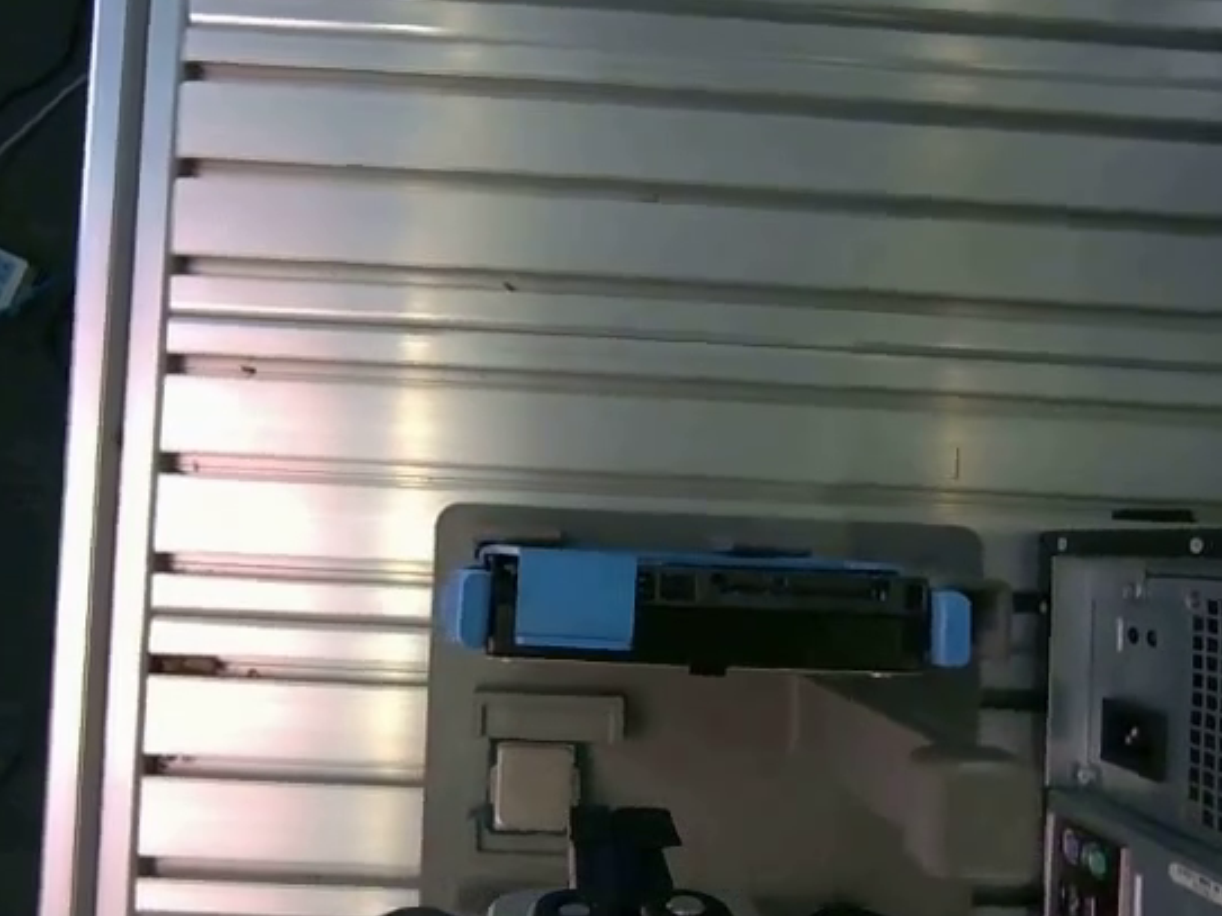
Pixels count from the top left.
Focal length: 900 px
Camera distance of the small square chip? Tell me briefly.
From the viewpoint of this photo, the small square chip is 0.34m away.
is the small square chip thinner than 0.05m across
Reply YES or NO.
YES
